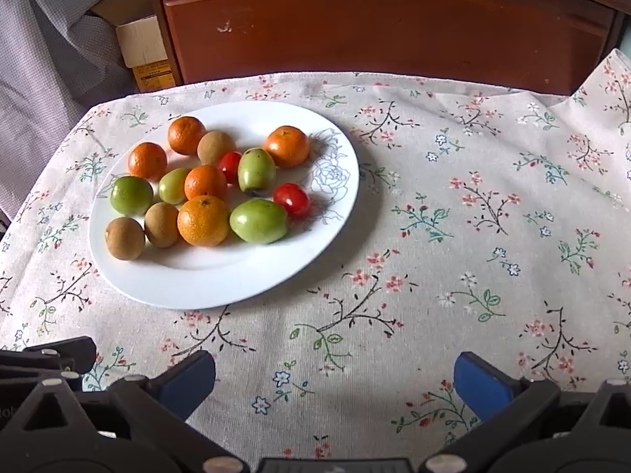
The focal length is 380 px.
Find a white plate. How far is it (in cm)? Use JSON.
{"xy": [181, 276], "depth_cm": 22.4}
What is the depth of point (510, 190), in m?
0.27
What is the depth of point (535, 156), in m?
0.28
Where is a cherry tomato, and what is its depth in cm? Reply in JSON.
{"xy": [289, 195], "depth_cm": 23.6}
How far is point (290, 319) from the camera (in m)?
0.22
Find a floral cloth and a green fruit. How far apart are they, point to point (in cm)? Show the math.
Floral cloth: pixel (552, 237), depth ≈ 24.3 cm
Green fruit: pixel (258, 221), depth ≈ 22.1 cm
Gap across the image ≈ 20.3 cm
Depth gap = 24.3 - 22.1 = 2.2 cm
Straight-line distance = sqrt(gap across the image^2 + depth gap^2) = sqrt(20.3^2 + 2.2^2) = 20.4 cm
